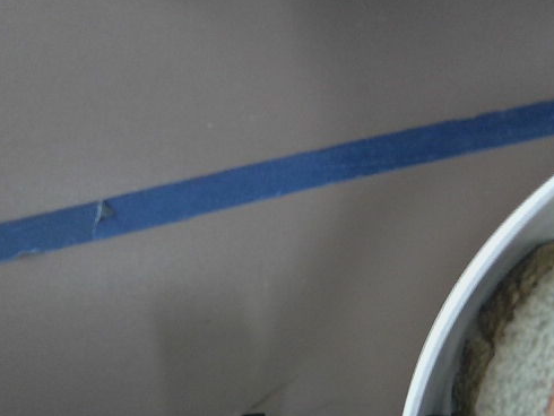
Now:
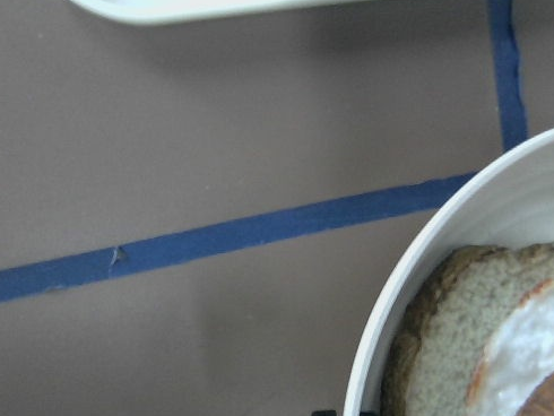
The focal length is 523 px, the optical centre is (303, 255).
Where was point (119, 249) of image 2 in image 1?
[104, 204]
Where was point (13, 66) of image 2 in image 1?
out of view
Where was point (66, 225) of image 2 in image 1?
[37, 175]
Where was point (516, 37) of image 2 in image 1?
out of view
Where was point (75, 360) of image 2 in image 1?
[58, 339]
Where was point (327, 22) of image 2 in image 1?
out of view
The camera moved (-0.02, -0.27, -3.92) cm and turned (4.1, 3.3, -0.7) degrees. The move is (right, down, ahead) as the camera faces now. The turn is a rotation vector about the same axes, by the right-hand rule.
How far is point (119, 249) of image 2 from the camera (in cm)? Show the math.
In image 1: (104, 204)
Lens distortion: small
With the camera's turn undone = (104, 204) rotated by (-4.1, -3.3, 0.7) degrees = (70, 238)
Shift in x = 70 − 119 = -49 px
Pixels from centre = 70 − 303 = -233 px
Depth = (focal length × move right − pixels from centre × move ahead) ÷ shift = (523 × (-0.02) − (-233) × (-3.92)) ÷ (-49) = (-10.46 − 913.36) ÷ (-49) = -923.82 ÷ (-49) = 18.9 cm
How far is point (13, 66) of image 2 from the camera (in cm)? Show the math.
In image 1: out of view, so can't triangulate
Estimated depth ≈ 17.5 cm
